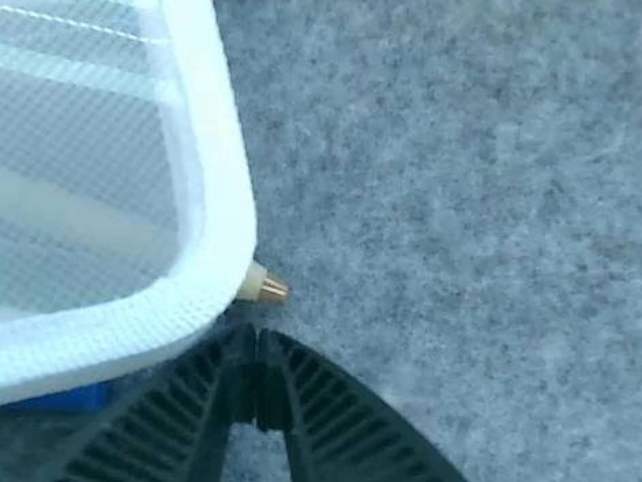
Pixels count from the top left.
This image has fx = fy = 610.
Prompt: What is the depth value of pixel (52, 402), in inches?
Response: 5.0 in

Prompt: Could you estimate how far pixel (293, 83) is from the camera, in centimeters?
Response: 14.5 cm

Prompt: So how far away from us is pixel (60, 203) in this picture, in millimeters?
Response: 122 mm

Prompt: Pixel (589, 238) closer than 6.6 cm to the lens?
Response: no

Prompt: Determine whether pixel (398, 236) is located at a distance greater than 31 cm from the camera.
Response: no

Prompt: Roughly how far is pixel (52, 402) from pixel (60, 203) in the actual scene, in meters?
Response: 0.041 m

